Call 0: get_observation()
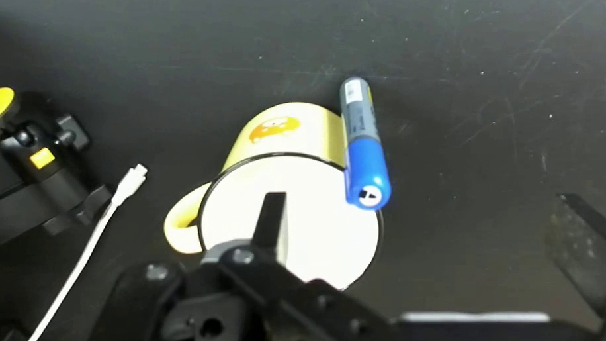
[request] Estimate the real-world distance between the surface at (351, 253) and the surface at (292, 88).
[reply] roughly 11.4 centimeters
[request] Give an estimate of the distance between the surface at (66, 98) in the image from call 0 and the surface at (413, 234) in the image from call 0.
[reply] roughly 25.3 centimeters
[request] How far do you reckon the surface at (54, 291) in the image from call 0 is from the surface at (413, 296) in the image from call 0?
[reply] roughly 28.3 centimeters
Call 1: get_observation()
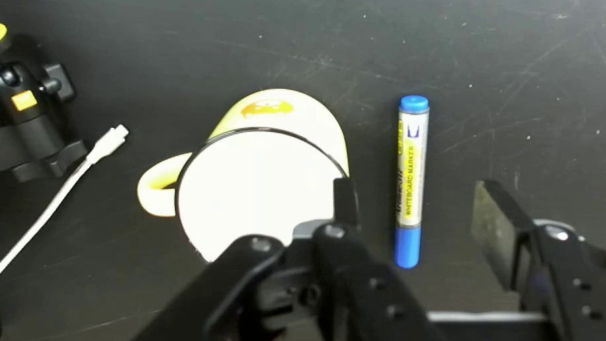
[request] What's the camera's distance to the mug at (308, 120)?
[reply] roughly 26.8 centimeters
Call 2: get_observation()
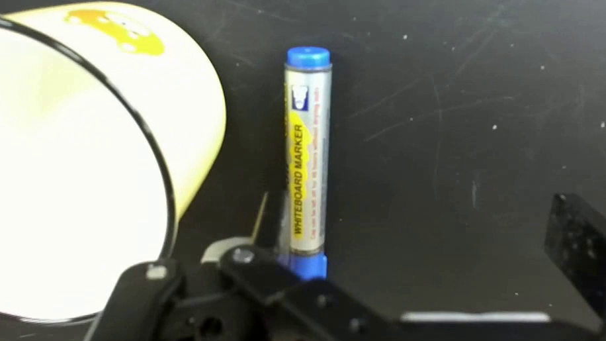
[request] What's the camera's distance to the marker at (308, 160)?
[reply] roughly 20.2 centimeters
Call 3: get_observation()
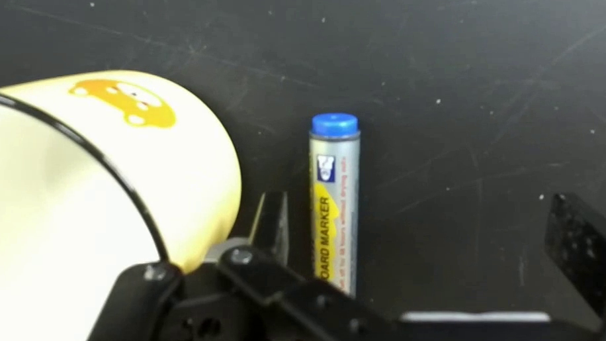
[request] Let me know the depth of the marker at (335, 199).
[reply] roughly 17.9 centimeters
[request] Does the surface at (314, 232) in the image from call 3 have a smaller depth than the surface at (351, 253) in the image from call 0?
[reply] yes
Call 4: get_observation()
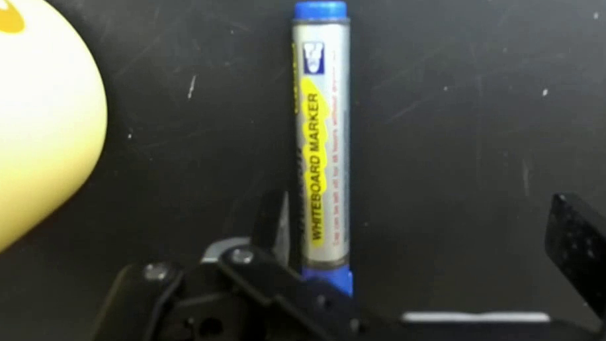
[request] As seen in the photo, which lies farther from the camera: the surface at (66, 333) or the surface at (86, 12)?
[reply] the surface at (66, 333)
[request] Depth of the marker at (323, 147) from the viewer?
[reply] roughly 16.1 centimeters
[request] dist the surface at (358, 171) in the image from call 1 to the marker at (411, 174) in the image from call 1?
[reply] roughly 3.9 centimeters
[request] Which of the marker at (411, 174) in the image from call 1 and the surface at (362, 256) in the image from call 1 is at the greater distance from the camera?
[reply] the marker at (411, 174) in the image from call 1
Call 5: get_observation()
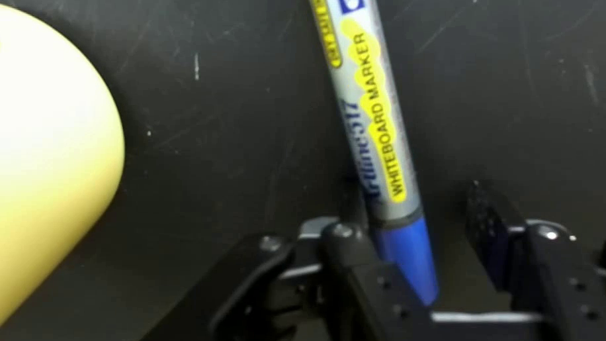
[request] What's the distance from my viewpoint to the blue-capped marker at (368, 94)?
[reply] roughly 13.9 centimeters
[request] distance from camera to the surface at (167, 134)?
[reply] roughly 17.2 centimeters
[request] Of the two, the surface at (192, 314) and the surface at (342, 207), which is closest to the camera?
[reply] the surface at (192, 314)
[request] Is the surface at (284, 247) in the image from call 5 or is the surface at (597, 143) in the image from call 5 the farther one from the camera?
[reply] the surface at (597, 143) in the image from call 5
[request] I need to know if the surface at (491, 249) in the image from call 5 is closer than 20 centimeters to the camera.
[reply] yes
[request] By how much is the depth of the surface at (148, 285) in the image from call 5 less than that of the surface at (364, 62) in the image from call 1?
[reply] 10.6 centimeters
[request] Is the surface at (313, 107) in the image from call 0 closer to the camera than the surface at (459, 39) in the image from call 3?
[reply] no
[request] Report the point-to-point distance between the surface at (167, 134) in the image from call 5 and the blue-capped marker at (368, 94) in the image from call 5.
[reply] roughly 7.4 centimeters
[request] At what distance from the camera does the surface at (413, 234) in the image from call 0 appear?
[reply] roughly 35.5 centimeters
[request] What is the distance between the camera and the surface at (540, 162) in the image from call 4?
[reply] roughly 17.9 centimeters
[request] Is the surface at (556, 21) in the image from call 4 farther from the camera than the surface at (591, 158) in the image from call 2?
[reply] no
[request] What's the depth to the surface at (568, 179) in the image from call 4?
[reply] roughly 18.1 centimeters
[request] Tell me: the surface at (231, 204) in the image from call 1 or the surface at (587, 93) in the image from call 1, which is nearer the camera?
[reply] the surface at (231, 204) in the image from call 1
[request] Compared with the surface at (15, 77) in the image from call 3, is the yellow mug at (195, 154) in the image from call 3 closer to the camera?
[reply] yes
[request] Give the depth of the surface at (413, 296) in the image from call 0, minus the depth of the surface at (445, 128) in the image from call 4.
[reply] 20.8 centimeters
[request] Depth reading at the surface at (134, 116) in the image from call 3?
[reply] roughly 14.8 centimeters
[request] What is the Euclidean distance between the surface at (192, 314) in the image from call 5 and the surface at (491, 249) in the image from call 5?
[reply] roughly 9.2 centimeters
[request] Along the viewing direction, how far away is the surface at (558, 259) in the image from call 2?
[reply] roughly 15.1 centimeters
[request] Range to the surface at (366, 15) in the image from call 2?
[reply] roughly 19.3 centimeters
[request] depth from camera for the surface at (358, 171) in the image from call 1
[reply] roughly 33.9 centimeters
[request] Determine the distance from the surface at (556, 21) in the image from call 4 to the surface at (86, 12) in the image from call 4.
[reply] roughly 16.3 centimeters
